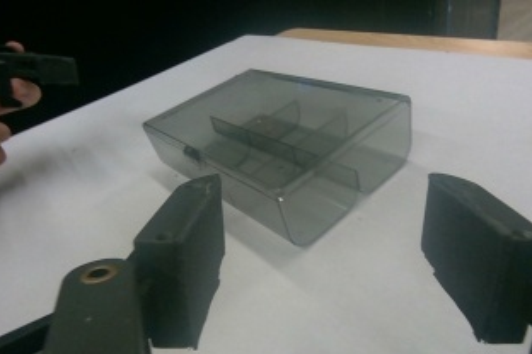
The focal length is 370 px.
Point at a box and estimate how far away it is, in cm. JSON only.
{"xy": [314, 116], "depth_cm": 32.9}
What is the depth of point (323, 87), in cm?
30.2
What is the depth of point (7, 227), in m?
0.327
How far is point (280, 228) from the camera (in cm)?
21.9
